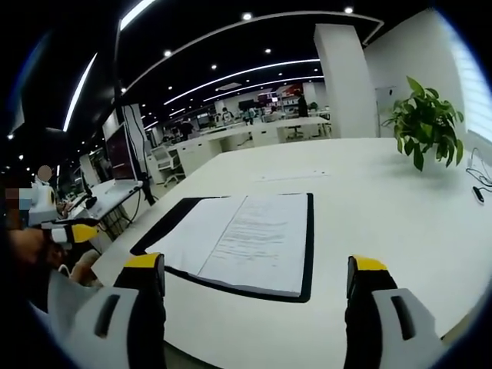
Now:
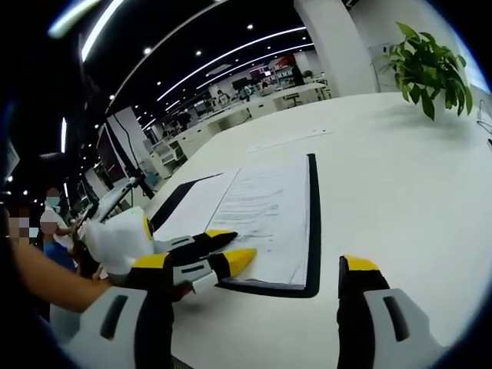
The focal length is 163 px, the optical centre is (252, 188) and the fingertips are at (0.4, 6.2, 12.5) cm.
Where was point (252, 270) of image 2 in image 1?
[257, 280]
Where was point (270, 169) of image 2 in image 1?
[275, 202]
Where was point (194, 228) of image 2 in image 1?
[204, 242]
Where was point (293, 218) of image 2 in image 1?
[293, 246]
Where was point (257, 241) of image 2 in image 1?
[263, 260]
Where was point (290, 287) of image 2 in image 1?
[289, 294]
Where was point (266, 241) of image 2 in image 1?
[271, 259]
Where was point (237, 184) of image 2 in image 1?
[245, 210]
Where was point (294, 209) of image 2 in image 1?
[295, 238]
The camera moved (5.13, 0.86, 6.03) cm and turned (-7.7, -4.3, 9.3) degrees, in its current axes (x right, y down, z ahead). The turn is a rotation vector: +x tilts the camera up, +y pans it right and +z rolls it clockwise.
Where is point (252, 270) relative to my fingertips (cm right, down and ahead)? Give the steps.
Match in image 1: (257, 280)
Lens distortion: too large to triangulate
Depth ≈ 18.4 cm
Right of the camera ≈ 0.0 cm
Down from the camera ≈ 10.1 cm
Offset = (right, down, depth) - fingertips = (0.0, 10.1, 18.4) - (0.4, 6.2, 12.5) = (-0.4, 3.9, 5.9) cm
Between the fingers? no
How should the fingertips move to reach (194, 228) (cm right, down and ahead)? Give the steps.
Match in image 1: (204, 242)
Lens distortion: small
With the camera's turn undone = (204, 242) rotated by (7.7, 4.3, -9.3) degrees = (226, 224)
Parallax in x = 226 - 194 = 32 px
Pixels from centre = 226 - 252 = -26 px
Depth = (focal length × move right - pixels from centre × move ahead) / parallax = (163 × 5.13 - (-26) × 6.03) / 32 = (836.19 - (-156.78)) / 32 = 992.97 / 32 = 31.0 cm
Right of the camera ≈ -11.7 cm
Down from the camera ≈ 8.1 cm
Offset = (right, down, depth) - fingertips = (-11.7, 8.1, 31.0) - (0.4, 6.2, 12.5) = (-12.1, 1.9, 18.5) cm
Between the fingers? no
